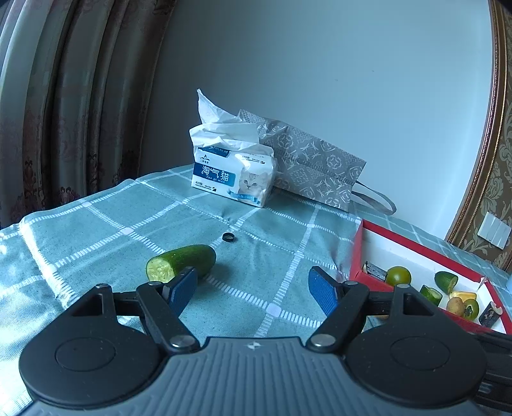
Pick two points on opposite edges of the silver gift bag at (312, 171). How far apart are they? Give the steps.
Real size ≈ 12.2 cm
Edge pixels: (302, 196), (326, 141)
Apparent size = √((326 − 302)² + (196 − 141)²) = 60 px
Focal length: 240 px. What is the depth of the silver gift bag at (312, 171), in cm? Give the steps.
Distance = focal length × real size / apparent size = 240 × 12.2 / 60 = 48.8 cm
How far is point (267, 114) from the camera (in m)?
0.77
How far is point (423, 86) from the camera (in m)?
0.55
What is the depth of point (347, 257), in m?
0.31
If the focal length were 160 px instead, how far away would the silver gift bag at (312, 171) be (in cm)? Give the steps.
Distance = focal length × real size / apparent size = 160 × 12.2 / 60 = 32.5 cm
